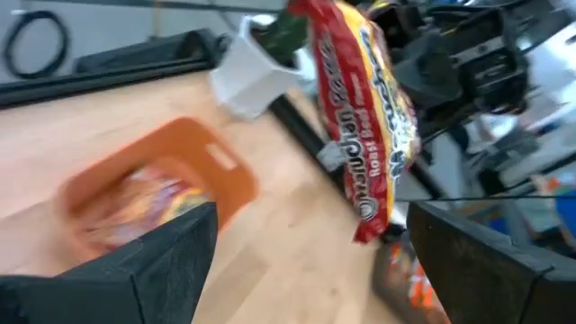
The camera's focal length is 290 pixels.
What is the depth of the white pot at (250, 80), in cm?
49.9
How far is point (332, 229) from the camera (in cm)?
58.1
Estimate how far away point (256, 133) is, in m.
0.58
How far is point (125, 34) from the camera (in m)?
1.69
